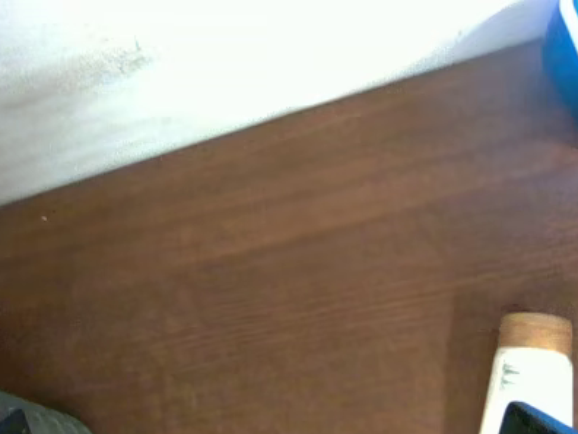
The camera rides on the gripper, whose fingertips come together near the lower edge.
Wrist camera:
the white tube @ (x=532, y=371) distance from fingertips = 30.5 centimetres
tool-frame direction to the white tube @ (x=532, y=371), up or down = down
